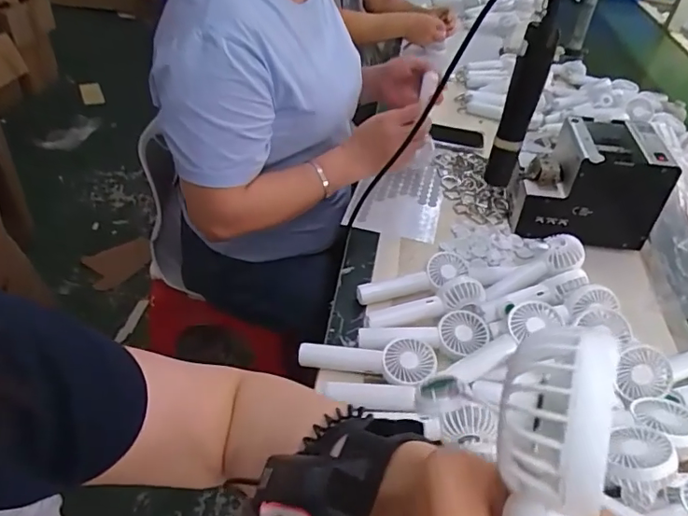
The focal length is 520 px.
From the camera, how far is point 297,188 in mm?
702

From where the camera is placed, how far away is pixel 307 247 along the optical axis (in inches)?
34.60

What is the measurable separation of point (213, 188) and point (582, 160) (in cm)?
48.1

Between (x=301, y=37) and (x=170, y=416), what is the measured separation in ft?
1.809

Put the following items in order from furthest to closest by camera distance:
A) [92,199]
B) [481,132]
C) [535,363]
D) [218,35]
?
[92,199], [481,132], [218,35], [535,363]

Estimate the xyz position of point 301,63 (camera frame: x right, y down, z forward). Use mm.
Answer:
(-57, -258, 691)

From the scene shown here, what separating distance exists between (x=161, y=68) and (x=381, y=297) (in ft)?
1.222

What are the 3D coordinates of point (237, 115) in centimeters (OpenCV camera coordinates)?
(-12.8, -17.2, 62.8)

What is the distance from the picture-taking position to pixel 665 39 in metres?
1.646

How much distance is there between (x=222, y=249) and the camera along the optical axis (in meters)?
0.847

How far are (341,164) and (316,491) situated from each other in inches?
22.37

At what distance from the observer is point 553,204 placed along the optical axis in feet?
2.381

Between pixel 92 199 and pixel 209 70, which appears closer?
pixel 209 70

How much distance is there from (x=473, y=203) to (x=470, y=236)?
8.9 cm

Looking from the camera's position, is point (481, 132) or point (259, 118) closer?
point (259, 118)

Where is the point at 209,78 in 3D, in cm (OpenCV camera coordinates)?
(-15.4, -20.6, 59.8)

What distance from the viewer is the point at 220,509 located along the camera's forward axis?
114.1 cm

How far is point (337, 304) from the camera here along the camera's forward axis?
64.8cm

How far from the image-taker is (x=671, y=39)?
1.607 meters

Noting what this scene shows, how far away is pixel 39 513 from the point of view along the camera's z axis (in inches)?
8.79

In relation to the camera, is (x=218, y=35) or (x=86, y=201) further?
(x=86, y=201)

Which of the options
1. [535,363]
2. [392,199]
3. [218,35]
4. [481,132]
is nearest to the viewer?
[535,363]

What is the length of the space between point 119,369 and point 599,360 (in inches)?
10.23
